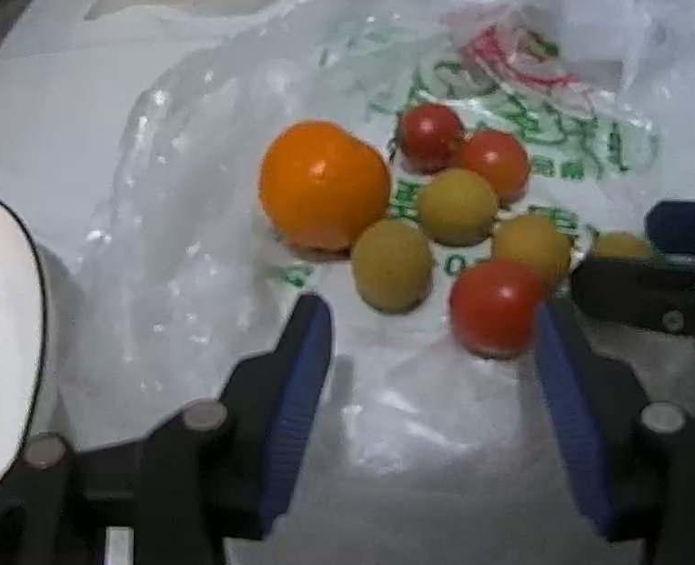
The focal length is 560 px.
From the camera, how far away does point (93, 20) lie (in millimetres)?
348

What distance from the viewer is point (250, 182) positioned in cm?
19.8

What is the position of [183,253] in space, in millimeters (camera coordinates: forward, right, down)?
(161, -49, -7)

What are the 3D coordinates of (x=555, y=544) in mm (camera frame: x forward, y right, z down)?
(125, 49, 70)

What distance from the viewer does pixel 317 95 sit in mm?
224

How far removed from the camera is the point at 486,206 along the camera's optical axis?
0.182m

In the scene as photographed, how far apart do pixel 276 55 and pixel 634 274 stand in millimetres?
161

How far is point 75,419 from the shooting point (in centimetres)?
13.9

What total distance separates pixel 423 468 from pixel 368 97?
160mm

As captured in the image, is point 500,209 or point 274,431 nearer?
point 274,431

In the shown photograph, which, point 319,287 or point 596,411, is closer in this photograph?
point 596,411

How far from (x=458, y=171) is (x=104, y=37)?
27.7cm

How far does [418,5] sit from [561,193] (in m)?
0.102

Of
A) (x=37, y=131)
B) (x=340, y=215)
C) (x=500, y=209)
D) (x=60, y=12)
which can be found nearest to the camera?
(x=340, y=215)

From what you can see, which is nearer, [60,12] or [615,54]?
[615,54]

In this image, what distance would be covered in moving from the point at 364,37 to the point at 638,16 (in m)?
0.132

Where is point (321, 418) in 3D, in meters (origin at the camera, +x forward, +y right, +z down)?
(0.155, -0.008, 0.038)

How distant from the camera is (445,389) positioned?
158 millimetres

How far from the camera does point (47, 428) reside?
128 mm

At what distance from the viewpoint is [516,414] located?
0.494 feet

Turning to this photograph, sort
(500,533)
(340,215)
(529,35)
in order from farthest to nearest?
(529,35) > (340,215) > (500,533)

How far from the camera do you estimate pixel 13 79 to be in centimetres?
29.7

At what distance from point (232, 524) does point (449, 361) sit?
0.102 meters
